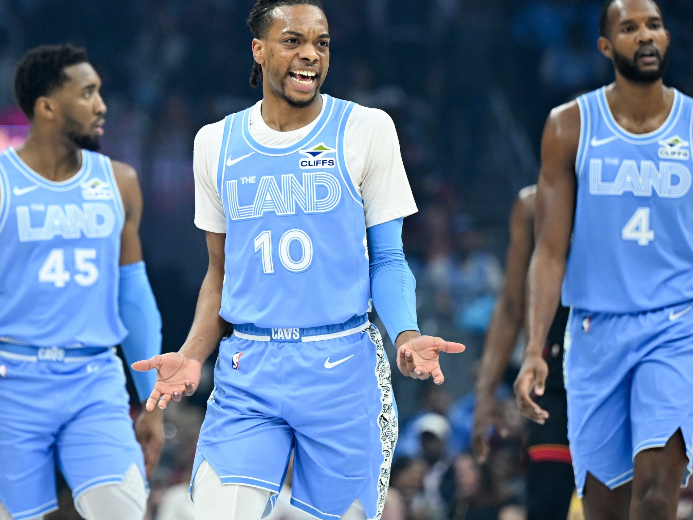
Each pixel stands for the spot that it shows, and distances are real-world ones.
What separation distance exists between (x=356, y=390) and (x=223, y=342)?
53cm

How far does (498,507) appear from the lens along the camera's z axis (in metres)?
15.3

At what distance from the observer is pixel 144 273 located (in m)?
10.3

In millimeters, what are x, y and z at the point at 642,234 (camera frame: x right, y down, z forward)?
(1174, -102, 9234)

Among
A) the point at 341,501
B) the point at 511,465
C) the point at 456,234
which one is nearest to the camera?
the point at 341,501

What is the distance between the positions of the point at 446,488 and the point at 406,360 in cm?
1041

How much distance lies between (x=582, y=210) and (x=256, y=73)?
2150 mm

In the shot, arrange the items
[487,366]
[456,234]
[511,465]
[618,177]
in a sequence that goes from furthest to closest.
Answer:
[456,234], [511,465], [487,366], [618,177]

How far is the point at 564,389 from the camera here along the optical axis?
11369mm

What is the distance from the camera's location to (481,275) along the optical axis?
72.3ft

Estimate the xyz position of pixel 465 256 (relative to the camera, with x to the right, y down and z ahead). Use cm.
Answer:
(114, -3, 2236)

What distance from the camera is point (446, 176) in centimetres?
2525

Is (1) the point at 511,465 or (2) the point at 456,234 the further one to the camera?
(2) the point at 456,234

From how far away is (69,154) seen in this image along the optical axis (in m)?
10.1

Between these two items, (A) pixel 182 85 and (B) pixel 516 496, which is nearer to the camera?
(B) pixel 516 496

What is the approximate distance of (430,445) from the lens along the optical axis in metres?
17.8

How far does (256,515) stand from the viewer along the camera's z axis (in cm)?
697

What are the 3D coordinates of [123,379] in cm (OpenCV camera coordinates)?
(-94, 50, 978)

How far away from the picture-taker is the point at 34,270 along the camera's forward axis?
9.59 m

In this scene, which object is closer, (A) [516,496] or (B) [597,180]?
(B) [597,180]

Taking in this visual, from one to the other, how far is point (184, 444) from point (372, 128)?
11839 mm

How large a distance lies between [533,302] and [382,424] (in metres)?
2.30

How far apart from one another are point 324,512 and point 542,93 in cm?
1893
